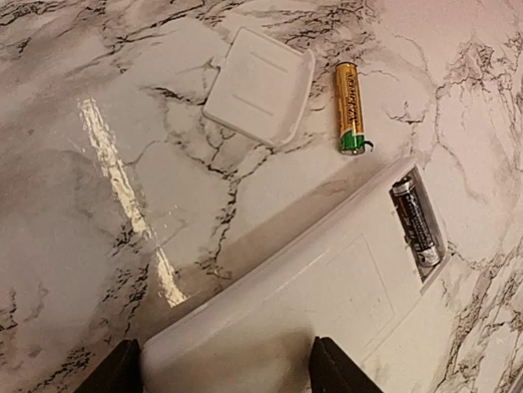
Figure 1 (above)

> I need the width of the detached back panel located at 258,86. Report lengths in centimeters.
around 3.8 cm
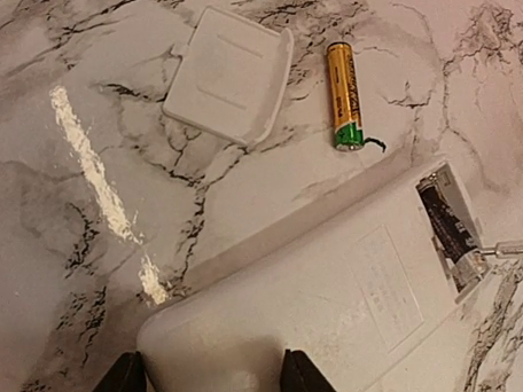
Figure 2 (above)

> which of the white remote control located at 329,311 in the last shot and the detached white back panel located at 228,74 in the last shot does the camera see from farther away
the detached white back panel
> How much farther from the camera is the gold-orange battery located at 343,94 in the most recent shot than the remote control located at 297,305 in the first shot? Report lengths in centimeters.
3.6 cm
